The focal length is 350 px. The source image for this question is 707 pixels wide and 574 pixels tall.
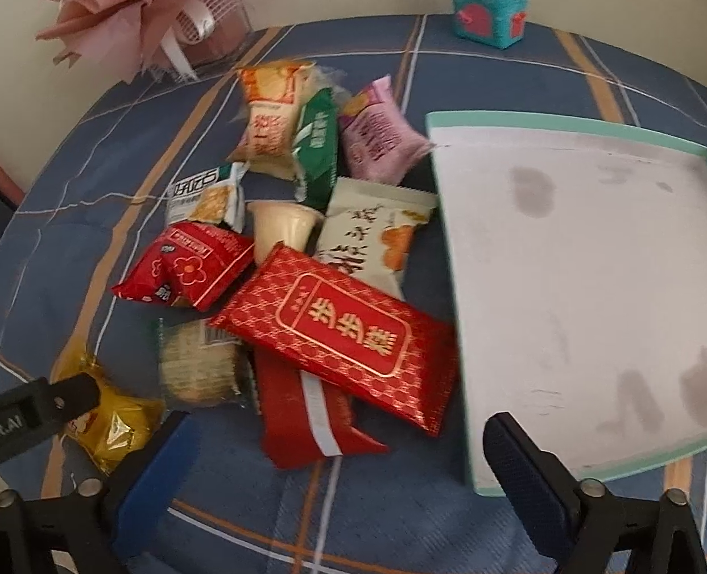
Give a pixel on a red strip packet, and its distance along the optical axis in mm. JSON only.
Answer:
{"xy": [301, 417], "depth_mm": 145}

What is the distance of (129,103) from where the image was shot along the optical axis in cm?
42.9

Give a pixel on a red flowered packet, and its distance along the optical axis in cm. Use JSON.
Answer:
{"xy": [187, 275], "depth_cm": 17.2}

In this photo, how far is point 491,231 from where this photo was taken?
199mm

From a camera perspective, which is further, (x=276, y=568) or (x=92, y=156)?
(x=92, y=156)

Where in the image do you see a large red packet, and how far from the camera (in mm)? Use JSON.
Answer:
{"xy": [338, 335], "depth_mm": 154}

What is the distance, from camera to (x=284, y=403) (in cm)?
14.9

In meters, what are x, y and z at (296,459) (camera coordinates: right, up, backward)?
(-0.027, -0.082, -0.152)

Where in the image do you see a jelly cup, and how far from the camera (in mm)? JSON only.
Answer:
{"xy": [284, 227], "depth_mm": 194}

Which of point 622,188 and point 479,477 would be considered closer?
point 479,477

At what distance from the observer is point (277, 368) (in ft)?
0.516

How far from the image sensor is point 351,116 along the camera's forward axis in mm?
227

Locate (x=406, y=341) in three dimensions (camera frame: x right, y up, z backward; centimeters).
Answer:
(2.5, -2.5, -16.1)

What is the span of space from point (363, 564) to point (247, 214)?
232 mm

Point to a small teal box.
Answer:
(488, 11)

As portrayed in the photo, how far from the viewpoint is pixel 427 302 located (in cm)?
18.7

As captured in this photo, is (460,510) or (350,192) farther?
(350,192)

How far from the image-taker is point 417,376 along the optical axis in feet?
0.502

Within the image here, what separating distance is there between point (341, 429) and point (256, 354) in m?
0.055

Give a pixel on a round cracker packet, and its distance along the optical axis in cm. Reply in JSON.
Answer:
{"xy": [198, 366], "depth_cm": 17.2}

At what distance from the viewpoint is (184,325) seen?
0.185 m

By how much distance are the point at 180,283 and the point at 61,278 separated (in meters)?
0.215

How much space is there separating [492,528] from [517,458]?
0.084 meters
